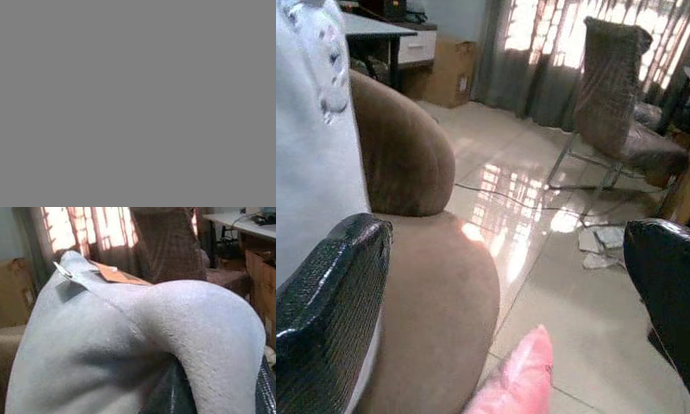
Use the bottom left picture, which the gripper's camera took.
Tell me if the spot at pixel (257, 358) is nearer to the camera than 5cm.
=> no
